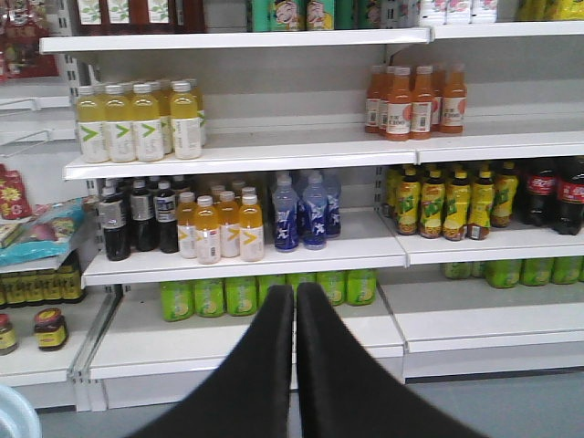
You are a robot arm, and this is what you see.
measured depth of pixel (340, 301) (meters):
1.49
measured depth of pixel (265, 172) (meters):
1.43
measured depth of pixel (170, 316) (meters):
1.44
